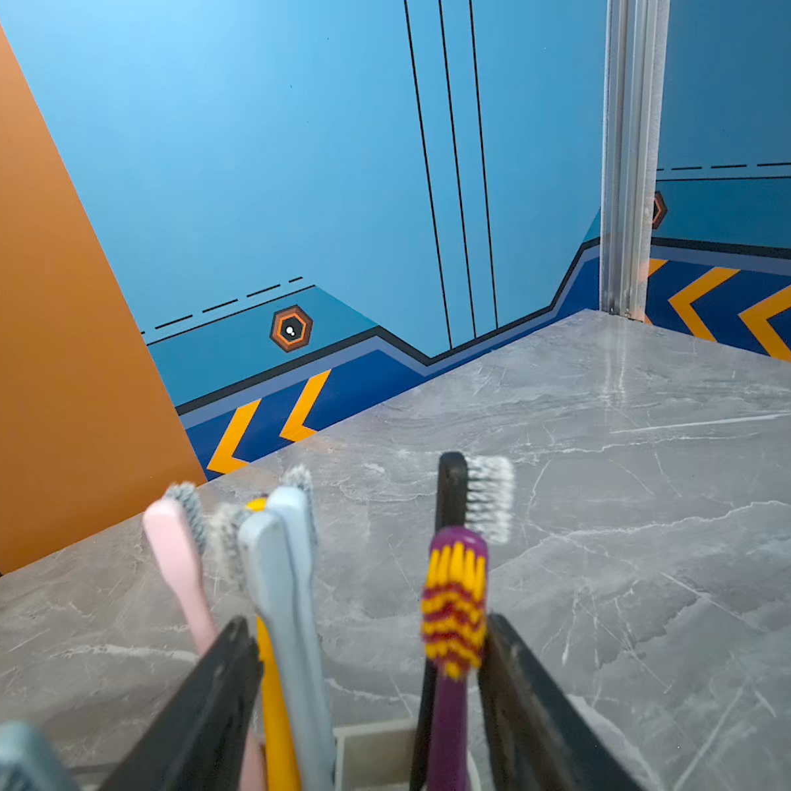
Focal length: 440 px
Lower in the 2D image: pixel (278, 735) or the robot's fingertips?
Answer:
Pixel (278, 735).
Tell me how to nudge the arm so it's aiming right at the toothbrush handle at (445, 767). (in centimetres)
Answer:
1.5 centimetres to the right; 1.1 centimetres down.
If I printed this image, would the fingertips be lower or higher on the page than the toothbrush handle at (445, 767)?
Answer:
Higher.
